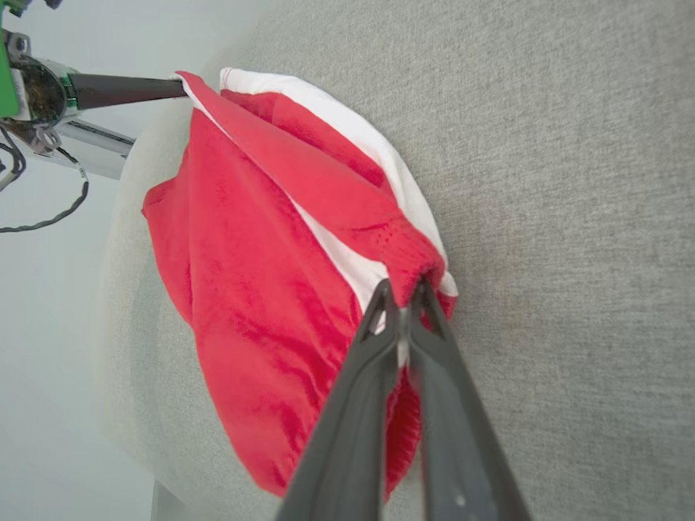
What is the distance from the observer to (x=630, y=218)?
0.338 feet

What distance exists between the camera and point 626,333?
0.100 meters

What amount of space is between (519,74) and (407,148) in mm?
57

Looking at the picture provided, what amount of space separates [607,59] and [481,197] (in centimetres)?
6.4

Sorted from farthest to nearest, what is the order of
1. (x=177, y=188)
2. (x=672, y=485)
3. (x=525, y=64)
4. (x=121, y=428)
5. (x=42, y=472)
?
(x=42, y=472) → (x=121, y=428) → (x=177, y=188) → (x=525, y=64) → (x=672, y=485)

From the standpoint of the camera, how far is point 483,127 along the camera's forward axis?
0.144 metres

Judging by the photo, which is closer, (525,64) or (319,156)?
(525,64)

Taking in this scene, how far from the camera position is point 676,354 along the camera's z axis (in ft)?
0.299

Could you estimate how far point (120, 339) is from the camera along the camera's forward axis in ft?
1.459

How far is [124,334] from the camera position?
0.444m

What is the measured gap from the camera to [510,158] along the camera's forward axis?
0.437 ft

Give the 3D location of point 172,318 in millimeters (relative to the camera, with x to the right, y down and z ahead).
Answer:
(-161, 54, 351)

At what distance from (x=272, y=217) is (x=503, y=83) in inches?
5.27

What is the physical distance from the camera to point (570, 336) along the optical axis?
0.365ft

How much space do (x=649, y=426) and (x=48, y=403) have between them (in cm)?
105.6

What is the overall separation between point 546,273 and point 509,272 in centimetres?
1.3

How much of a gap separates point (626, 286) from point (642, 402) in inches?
1.38

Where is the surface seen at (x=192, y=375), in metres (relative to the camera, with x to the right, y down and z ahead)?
(-0.128, 0.095, 0.312)

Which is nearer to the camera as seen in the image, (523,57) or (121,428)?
(523,57)

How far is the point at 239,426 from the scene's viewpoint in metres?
0.200

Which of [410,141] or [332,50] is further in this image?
[332,50]

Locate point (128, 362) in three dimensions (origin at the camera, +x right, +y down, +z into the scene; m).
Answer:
(-0.251, 0.117, 0.437)

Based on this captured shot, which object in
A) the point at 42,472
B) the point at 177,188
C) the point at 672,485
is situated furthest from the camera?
the point at 42,472
